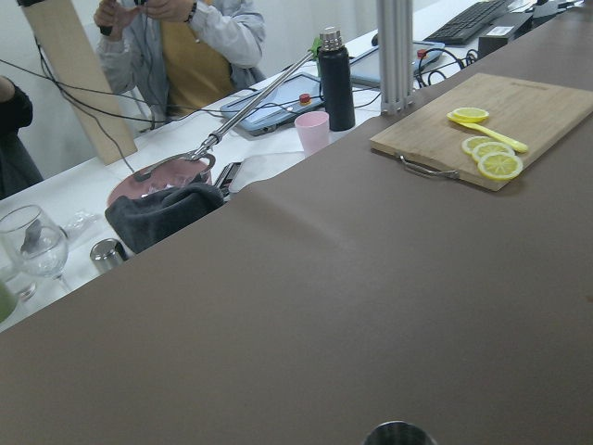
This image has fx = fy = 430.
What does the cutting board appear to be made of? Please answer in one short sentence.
The cutting board appears to be made of wood.
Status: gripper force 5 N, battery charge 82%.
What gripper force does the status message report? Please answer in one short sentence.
The reported gripper force is 5 N.
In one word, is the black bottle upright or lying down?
Upright
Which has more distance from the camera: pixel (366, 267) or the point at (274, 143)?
the point at (274, 143)
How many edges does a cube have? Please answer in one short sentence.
A cube has twelve edges.
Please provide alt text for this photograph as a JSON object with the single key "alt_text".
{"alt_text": "A brown work surface with sliced citrus on a cutting board, beside a white table holding assorted items, with people partly visible in the background."}
